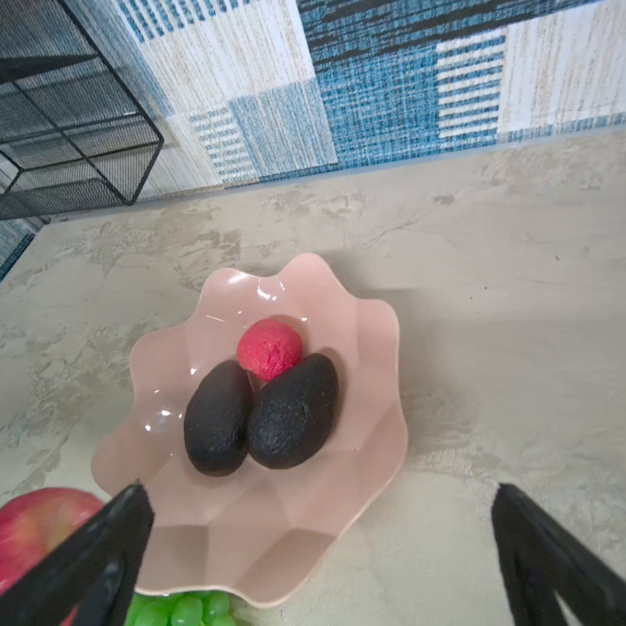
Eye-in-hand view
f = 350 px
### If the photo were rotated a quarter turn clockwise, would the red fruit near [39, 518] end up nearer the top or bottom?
Top.

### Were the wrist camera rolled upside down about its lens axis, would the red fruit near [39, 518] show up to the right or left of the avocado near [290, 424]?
Right.

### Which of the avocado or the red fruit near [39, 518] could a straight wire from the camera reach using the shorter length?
The red fruit.

